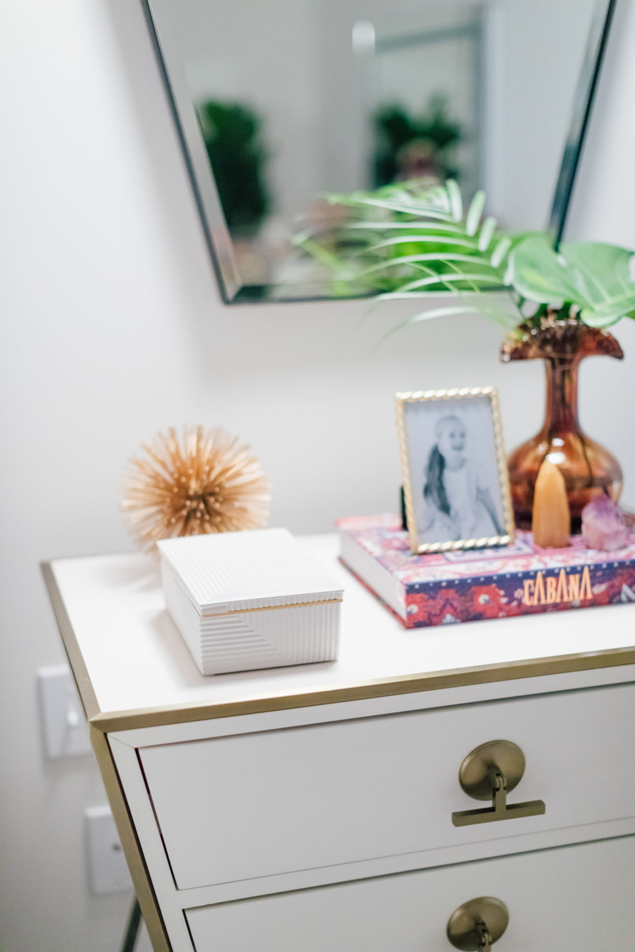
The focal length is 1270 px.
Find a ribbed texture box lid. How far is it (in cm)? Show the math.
Pixel: (246, 570)
Opposite edges: (161, 557), (340, 585)
Span in pixels = √((340 − 161)² + (585 − 557)²) = 181 px
Physical span ≈ 17.0 cm
Distance = focal length × physical span ÷ span in pixels = 1270 × 17.0 ÷ 181 = 119.3 cm
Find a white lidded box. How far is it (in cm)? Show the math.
Pixel: (250, 600)
Opposite edges: (161, 571), (338, 628)
Span in pixels = √((338 − 161)² + (628 − 571)²) = 186 px
Physical span ≈ 17.0 cm
Distance = focal length × physical span ÷ span in pixels = 1270 × 17.0 ÷ 186 = 116.1 cm
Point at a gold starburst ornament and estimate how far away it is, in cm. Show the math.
Pixel: (193, 487)
Opposite edges: (123, 497), (264, 478)
Span in pixels = √((264 − 123)² + (497 − 478)²) = 142 px
Physical span ≈ 15.6 cm
Distance = focal length × physical span ÷ span in pixels = 1270 × 15.6 ÷ 142 = 139.5 cm
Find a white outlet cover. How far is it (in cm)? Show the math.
Pixel: (61, 713)
Opposite edges: (51, 664), (70, 756)
Span in pixels = √((70 − 51)² + (756 − 664)²) = 94 px
Physical span ≈ 11.6 cm
Distance = focal length × physical span ÷ span in pixels = 1270 × 11.6 ÷ 94 = 156.7 cm
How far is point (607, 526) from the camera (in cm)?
131.5
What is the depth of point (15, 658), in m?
1.56
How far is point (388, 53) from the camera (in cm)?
148.3
